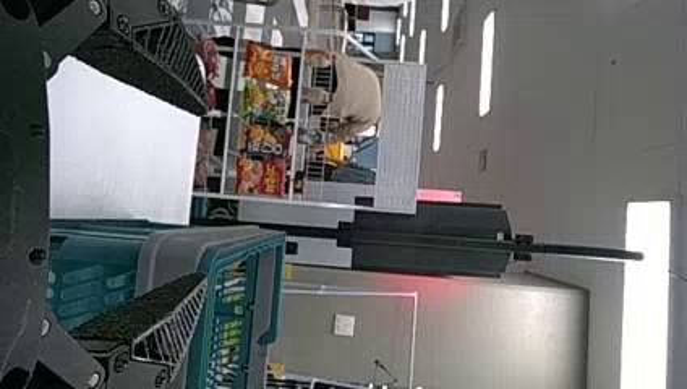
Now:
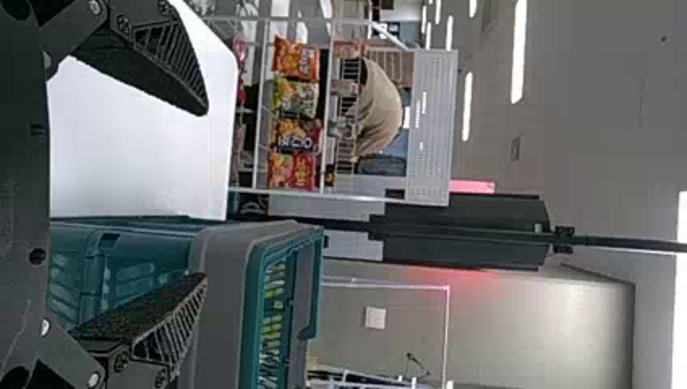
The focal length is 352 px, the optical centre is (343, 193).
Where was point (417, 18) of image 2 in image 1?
[391, 30]
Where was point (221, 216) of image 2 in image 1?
[184, 221]
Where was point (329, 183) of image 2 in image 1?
[298, 190]
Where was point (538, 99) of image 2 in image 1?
[505, 113]
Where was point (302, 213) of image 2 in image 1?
[271, 219]
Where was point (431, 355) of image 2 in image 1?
[399, 362]
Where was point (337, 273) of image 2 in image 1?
[306, 279]
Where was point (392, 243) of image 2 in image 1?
[360, 250]
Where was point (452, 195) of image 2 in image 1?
[419, 203]
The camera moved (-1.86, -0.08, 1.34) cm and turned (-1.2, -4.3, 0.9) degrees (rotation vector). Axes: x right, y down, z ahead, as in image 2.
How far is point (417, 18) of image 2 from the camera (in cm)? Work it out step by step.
Match in image 1: (391, 30)
Lens distortion: small
Corrected for the turn = (391, 30) rotated by (1.2, 4.3, -0.9) degrees = (416, 18)
Disparity in x = 416 - 417 = -1 px, too small to triangulate
Depth by eye ≈ 621.9 cm
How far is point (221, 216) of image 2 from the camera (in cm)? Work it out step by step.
Match in image 1: (184, 221)
Lens distortion: small
Corrected for the turn = (184, 221) rotated by (1.2, 4.3, -0.9) degrees = (215, 215)
Disparity in x = 215 - 221 = -6 px, too small to triangulate
Depth by eye ≈ 72.7 cm
